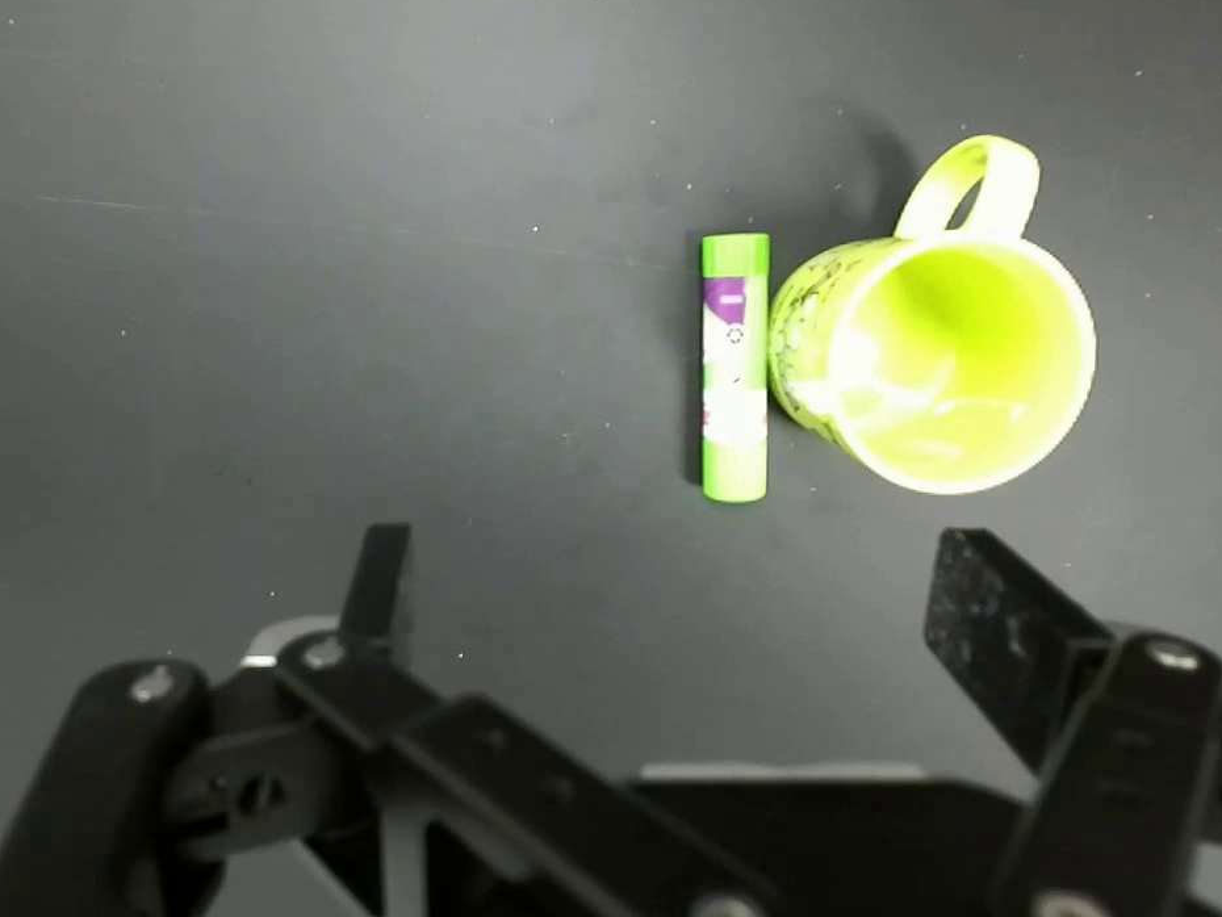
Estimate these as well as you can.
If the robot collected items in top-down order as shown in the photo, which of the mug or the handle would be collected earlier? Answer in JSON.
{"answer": "the handle"}
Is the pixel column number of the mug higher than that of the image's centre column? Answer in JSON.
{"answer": "yes"}
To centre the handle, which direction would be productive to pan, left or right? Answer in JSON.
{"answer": "right"}
